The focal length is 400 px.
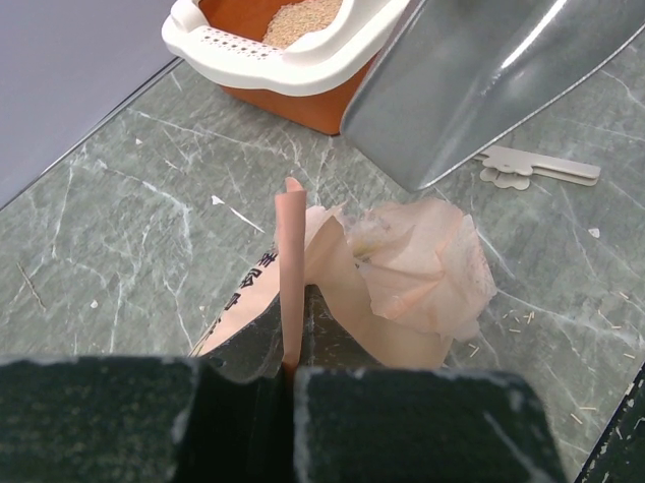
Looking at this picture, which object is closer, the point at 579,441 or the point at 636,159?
the point at 579,441

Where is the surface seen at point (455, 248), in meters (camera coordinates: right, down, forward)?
(0.066, 0.004, 0.197)

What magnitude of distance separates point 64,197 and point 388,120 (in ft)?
1.785

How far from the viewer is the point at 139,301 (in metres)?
0.425

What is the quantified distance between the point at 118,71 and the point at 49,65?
0.099m

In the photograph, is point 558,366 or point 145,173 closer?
point 558,366

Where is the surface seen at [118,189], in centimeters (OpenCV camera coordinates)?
(-27.4, -7.0, 52.9)

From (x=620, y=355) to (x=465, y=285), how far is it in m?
0.192

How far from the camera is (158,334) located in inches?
15.69

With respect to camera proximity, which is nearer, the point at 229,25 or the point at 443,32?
the point at 443,32

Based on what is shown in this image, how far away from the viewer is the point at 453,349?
1.056 feet

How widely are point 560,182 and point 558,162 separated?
0.020 meters

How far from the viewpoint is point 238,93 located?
52.5 centimetres

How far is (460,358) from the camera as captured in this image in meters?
0.317

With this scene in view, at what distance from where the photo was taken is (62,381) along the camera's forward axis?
3.3 cm

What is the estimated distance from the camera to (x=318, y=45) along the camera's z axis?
0.366 meters

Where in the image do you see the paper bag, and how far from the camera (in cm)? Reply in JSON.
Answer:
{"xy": [403, 272], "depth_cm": 19.4}

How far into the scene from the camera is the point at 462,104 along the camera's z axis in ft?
0.566
